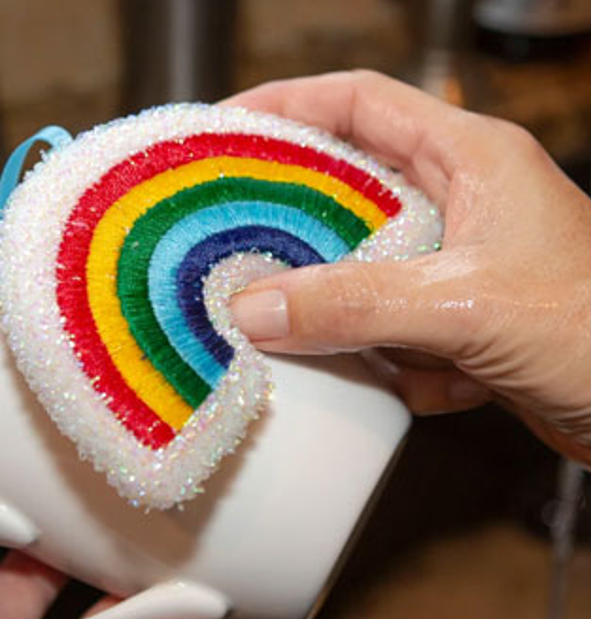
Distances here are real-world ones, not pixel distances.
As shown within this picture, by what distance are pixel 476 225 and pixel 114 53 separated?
434mm

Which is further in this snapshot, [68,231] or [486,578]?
[486,578]

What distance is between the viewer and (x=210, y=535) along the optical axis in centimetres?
47

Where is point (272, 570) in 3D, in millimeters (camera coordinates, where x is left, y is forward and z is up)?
(7, 475, -83)

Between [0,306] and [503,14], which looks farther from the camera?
[503,14]

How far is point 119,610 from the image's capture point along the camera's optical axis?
481 millimetres

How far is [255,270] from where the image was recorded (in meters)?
0.47

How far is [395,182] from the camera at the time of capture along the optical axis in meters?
0.50

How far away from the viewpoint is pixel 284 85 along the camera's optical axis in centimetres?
58

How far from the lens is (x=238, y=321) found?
1.47 feet

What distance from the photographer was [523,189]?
517 mm

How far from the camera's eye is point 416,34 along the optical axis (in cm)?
92

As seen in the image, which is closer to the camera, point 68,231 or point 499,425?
point 68,231

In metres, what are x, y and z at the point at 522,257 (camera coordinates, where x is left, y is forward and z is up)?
(-0.08, 0.50, 0.02)

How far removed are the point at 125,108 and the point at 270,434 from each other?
0.37 meters

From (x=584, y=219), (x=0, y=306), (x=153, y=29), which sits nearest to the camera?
(x=0, y=306)

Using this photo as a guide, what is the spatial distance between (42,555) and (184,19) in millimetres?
350

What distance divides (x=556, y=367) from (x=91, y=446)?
0.55 ft

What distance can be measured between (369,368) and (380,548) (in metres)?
0.35

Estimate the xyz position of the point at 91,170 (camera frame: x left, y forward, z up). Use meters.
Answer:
(0.06, 0.45, 0.04)

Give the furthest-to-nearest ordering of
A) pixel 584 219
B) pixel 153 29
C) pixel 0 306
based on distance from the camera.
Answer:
1. pixel 153 29
2. pixel 584 219
3. pixel 0 306

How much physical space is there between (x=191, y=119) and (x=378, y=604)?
1.35ft

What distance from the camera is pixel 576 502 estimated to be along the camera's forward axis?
2.88 feet
